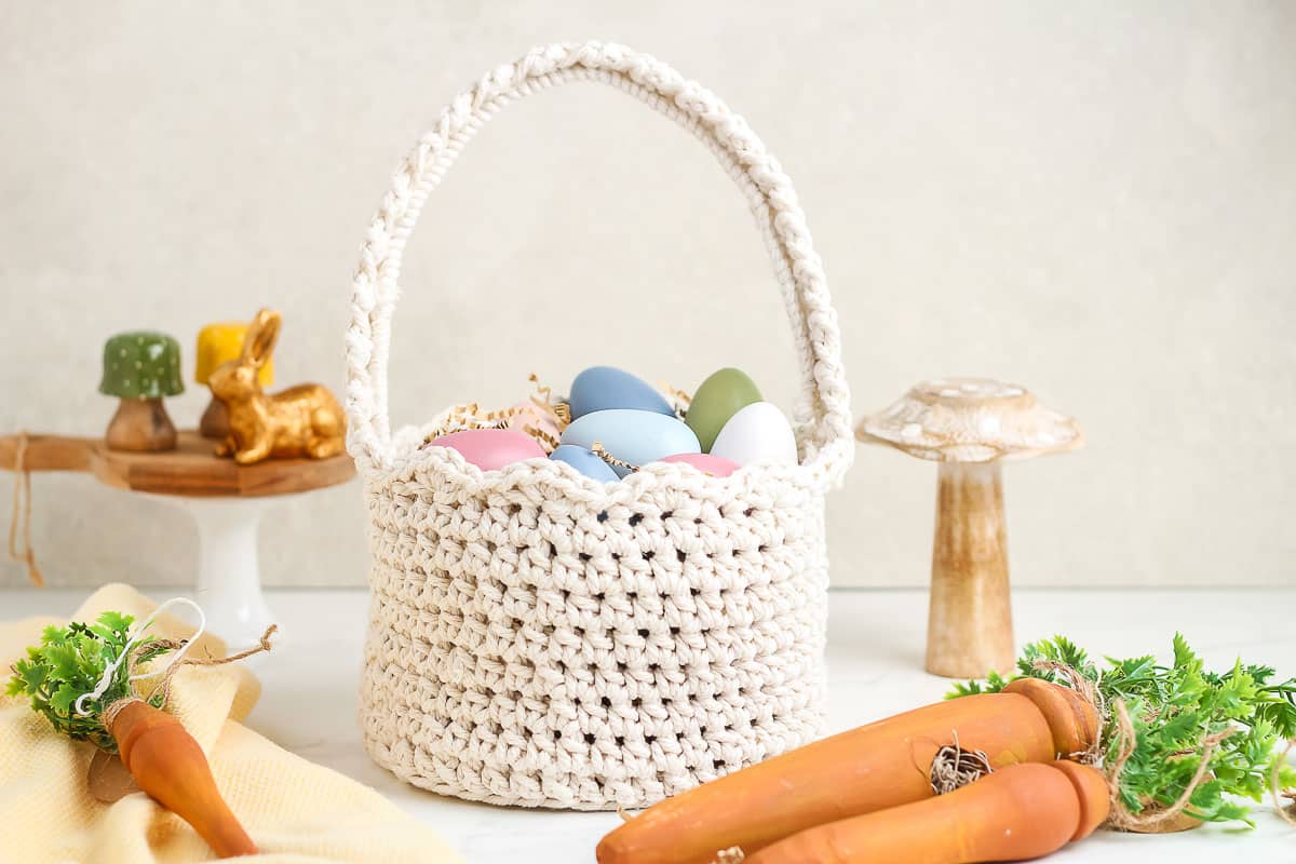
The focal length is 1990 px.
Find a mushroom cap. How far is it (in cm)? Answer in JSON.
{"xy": [970, 422], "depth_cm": 96.8}
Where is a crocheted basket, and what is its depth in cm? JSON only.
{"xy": [590, 566], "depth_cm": 79.3}
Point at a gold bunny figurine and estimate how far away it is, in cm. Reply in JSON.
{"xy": [274, 410], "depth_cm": 101.7}
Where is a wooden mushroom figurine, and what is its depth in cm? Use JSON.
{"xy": [970, 505], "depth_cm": 98.8}
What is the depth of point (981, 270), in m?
1.166
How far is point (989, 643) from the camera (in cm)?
98.8
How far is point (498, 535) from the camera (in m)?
0.795
